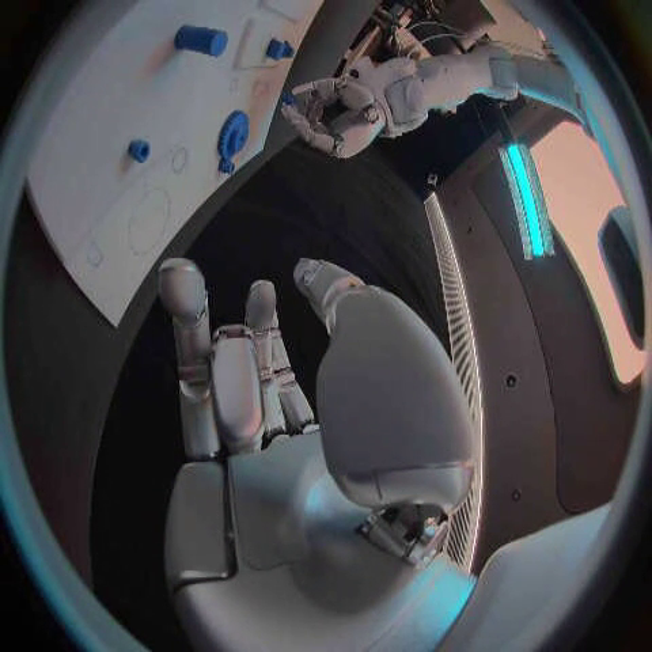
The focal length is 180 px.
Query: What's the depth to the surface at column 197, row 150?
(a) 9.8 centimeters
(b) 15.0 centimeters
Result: b
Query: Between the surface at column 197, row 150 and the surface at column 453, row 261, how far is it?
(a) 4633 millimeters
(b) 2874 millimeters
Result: b
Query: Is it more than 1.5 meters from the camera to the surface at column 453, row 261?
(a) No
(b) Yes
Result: b
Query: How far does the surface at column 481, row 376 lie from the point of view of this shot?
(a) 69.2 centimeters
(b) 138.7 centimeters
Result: b
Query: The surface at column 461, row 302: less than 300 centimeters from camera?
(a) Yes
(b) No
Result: a
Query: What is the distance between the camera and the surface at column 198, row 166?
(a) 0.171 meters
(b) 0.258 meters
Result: a
